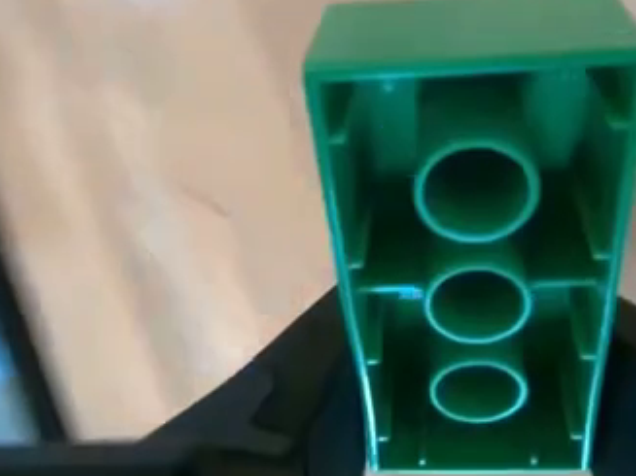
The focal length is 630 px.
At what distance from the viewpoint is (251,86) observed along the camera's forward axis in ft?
0.865

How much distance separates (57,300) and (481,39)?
32.6 centimetres

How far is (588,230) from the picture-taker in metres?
0.069

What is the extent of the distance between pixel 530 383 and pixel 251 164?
0.643 feet

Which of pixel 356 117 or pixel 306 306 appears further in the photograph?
pixel 306 306

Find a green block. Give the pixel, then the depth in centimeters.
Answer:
(477, 218), 6.8 centimeters

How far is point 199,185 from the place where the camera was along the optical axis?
0.937 feet

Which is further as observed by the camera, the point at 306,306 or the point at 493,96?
the point at 306,306

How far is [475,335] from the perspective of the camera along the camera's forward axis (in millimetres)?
75

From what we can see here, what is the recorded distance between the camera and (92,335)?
0.336 meters

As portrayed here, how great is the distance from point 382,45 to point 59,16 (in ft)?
0.993

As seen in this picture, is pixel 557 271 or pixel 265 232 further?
pixel 265 232

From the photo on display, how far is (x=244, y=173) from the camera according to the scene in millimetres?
272

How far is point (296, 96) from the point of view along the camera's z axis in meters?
0.252

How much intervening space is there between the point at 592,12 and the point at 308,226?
19.9 centimetres

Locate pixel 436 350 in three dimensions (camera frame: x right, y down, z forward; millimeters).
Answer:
(16, 15, 82)

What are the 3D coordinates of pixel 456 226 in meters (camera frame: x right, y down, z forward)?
(0.015, -0.001, 0.067)

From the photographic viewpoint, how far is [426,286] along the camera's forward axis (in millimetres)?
72
